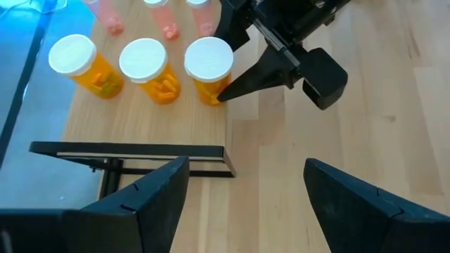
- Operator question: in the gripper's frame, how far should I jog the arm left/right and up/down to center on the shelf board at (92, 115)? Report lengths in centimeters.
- 17.7 cm left, 2.5 cm down
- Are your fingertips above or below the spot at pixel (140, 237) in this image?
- above
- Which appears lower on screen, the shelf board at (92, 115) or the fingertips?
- the fingertips
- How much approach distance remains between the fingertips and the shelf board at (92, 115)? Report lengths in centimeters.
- around 17.2 cm
